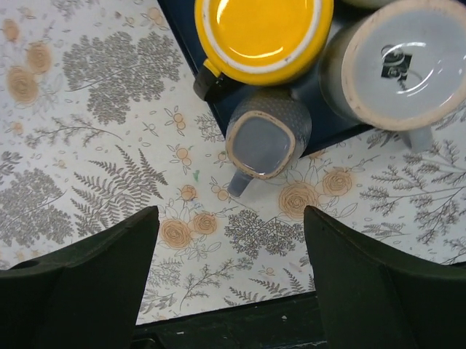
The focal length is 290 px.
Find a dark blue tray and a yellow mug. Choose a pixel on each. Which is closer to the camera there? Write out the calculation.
Dark blue tray: at (330, 129), depth ≈ 25.5 cm
Yellow mug: at (261, 43), depth ≈ 16.9 cm
Compare the depths: 16.9 < 25.5
Closer: yellow mug
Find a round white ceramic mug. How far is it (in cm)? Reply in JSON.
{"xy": [392, 73], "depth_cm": 15.5}
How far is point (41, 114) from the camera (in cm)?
32.1
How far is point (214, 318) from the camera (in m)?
0.365
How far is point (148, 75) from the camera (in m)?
0.279
